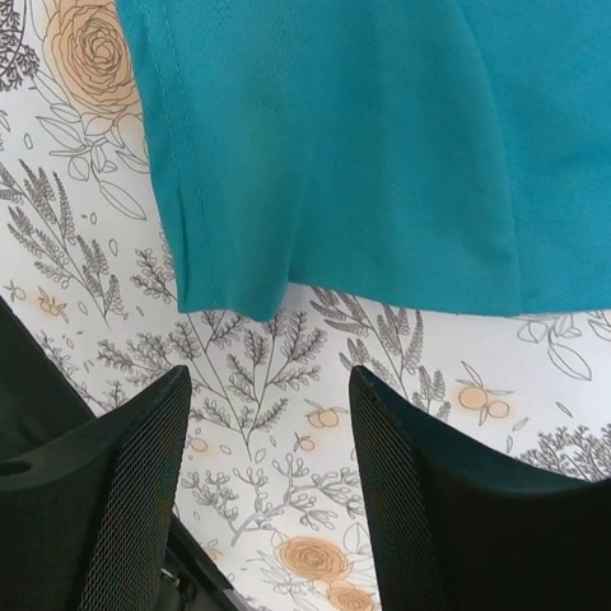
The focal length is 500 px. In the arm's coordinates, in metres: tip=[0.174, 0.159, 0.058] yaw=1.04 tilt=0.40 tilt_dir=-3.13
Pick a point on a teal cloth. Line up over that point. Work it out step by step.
Teal cloth: at (448, 155)
Spot straight below the gripper: (297, 299)
Error right in the picture ≈ 0.045 m
Error up in the picture ≈ 0.057 m
Picture right, in the arm's axes = (cos(yaw), sin(yaw)) = (cos(1.04), sin(1.04)) = (0.506, 0.862)
Picture up, in the arm's axes = (-sin(yaw), cos(yaw)) = (-0.862, 0.506)
Move = error right × picture right + error up × picture up = 0.045 × (0.506, 0.862) + 0.057 × (-0.862, 0.506) = (-0.026, 0.068) m
New position = tip + move = (0.174, 0.159) + (-0.026, 0.068) = (0.148, 0.227) m
Length of the move = √((-0.026)² + 0.068²) = 0.073 m
Already lined up (within 0.02 m)? 0.073 ≥ 0.02, so no
